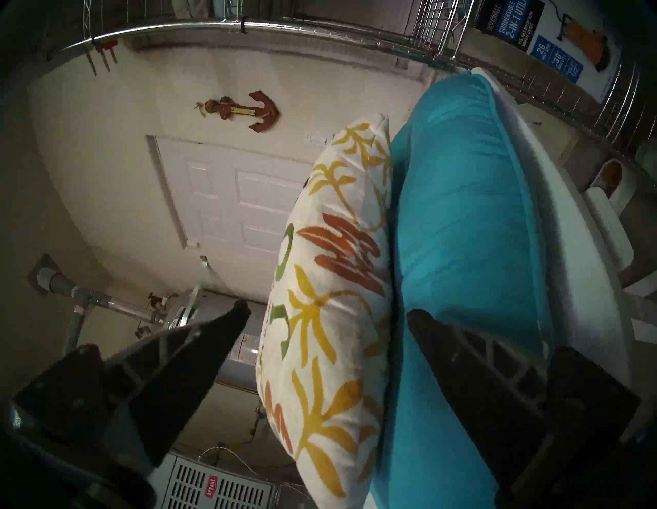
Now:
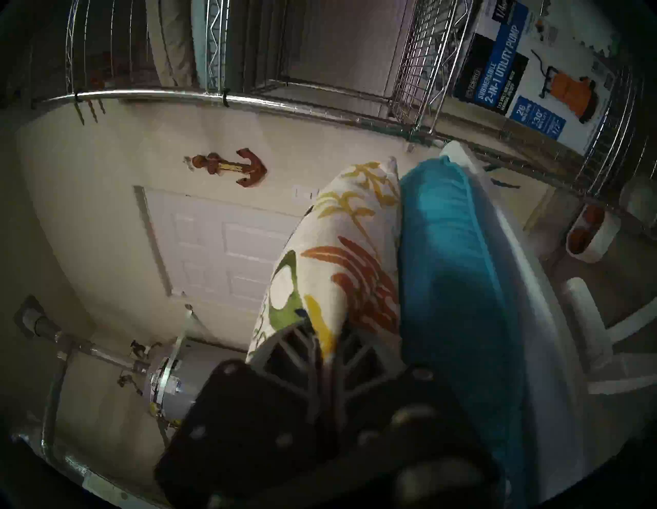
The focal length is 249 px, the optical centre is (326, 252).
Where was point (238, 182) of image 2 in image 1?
[251, 127]
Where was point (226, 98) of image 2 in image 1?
[244, 24]
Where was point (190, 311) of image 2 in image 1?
[205, 262]
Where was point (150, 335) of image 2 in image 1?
[167, 286]
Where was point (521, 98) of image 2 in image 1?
[540, 37]
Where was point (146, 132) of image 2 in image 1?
[157, 79]
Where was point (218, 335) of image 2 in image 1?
[233, 286]
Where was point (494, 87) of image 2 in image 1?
[514, 24]
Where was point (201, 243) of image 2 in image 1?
[214, 193]
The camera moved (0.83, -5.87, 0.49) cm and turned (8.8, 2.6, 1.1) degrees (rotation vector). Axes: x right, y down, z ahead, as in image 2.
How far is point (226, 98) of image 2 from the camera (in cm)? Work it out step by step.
Match in image 1: (244, 24)
Lens distortion: too large to triangulate
Depth by eye ~ 39.5 cm
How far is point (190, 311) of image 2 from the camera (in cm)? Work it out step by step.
Match in image 1: (205, 262)
Lens distortion: small
With the camera's turn undone = (205, 262) rotated by (-8.8, -2.6, -1.1) degrees = (189, 304)
Disparity in y = 304 - 311 = -7 px, too small to triangulate
Depth by eye ~ 170.0 cm
